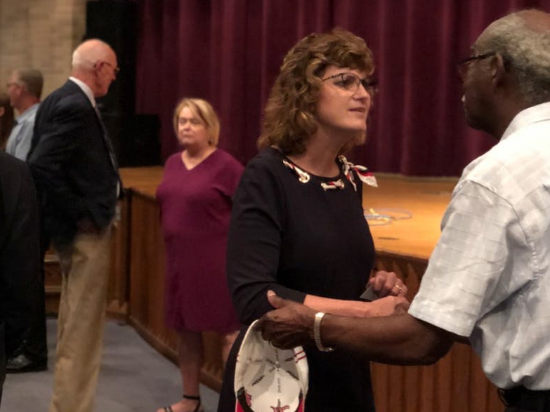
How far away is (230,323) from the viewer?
4.03 meters

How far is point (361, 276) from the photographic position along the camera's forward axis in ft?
6.59

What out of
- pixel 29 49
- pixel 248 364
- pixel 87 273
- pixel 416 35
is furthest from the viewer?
pixel 29 49

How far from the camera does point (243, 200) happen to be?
1.91 m

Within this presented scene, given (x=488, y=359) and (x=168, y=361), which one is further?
(x=168, y=361)

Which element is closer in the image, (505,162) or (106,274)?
(505,162)

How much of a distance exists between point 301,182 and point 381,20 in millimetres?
4758

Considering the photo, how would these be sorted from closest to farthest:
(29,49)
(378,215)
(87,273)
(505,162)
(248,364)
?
(505,162), (248,364), (87,273), (378,215), (29,49)

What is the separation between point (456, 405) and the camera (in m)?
3.02

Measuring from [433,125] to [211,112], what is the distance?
2.49 m

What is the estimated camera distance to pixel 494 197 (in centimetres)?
134

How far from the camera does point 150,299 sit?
5245 mm

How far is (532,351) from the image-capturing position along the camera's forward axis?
1.38 m

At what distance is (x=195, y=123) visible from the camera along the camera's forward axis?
4.11 metres

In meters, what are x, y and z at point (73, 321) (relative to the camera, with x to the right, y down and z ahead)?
(-0.75, 0.43, 3.55)

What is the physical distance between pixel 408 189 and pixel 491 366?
442 cm

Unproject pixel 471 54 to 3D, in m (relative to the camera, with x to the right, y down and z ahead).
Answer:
(0.31, -0.24, 1.53)

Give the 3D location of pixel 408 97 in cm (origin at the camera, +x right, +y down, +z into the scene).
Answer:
(89, -72, 636)

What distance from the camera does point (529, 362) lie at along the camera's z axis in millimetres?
1382

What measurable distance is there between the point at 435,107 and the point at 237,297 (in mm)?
4607

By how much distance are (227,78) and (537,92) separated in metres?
6.20

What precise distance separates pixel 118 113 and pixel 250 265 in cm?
581

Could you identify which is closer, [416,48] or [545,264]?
[545,264]
